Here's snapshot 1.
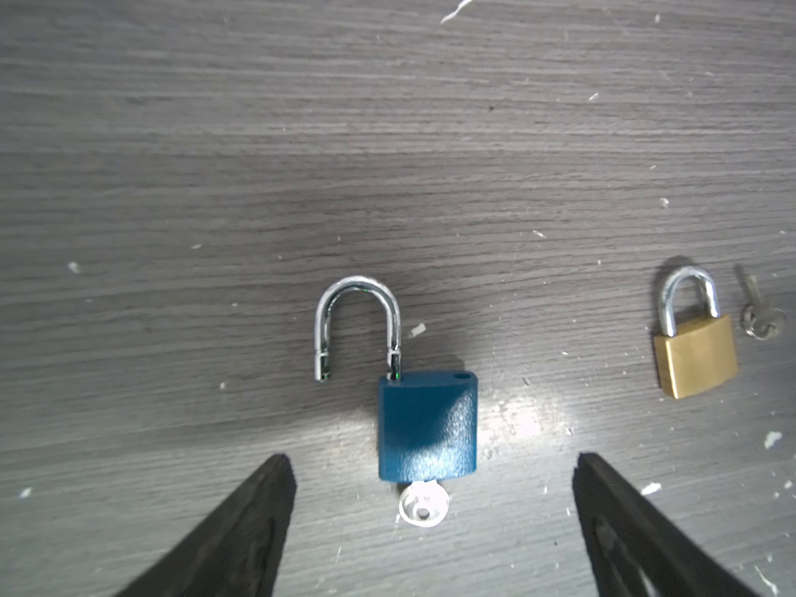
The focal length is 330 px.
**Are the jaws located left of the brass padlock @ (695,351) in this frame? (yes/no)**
yes

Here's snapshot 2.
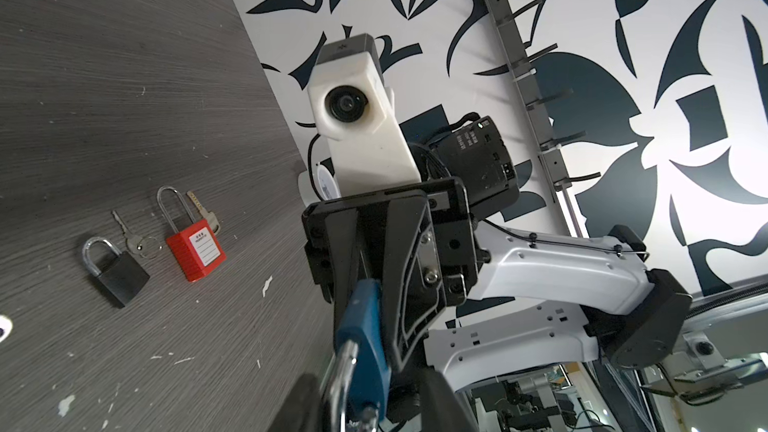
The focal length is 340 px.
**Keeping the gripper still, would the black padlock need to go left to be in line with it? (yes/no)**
no

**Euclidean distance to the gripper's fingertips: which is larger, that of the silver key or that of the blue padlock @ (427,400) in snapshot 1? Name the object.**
the silver key

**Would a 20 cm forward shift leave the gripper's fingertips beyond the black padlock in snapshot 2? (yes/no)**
yes

